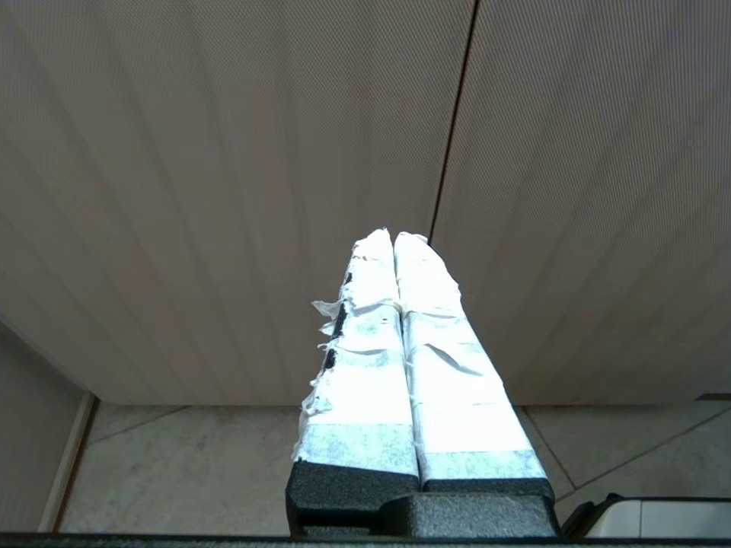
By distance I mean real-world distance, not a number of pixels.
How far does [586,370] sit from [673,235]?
0.869 ft

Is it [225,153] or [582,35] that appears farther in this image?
[225,153]

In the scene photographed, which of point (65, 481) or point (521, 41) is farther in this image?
point (65, 481)

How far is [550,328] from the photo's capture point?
518 mm

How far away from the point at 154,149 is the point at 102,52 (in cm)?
6.7

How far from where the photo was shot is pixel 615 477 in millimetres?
706

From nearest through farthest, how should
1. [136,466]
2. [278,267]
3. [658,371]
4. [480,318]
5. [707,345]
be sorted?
[278,267] → [480,318] → [707,345] → [658,371] → [136,466]

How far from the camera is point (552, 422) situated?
751 millimetres

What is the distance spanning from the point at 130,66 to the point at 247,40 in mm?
68

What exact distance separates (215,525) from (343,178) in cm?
55.3

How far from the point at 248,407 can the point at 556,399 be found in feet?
1.476

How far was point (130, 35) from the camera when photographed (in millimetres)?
249

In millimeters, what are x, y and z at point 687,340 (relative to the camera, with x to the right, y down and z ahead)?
(353, 73, 548)

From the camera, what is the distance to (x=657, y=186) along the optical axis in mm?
348

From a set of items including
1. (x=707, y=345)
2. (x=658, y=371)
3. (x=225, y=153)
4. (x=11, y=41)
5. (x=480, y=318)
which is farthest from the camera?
(x=658, y=371)

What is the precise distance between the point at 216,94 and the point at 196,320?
0.899 feet

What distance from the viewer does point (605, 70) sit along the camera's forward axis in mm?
271

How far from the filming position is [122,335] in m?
0.521

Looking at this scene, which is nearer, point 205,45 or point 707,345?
point 205,45

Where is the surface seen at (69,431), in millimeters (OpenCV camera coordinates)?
(-422, 225, 686)

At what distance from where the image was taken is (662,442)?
2.416 feet

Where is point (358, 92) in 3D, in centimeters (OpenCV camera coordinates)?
(-0.4, -10.2, 27.8)

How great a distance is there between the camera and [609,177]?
13.35 inches
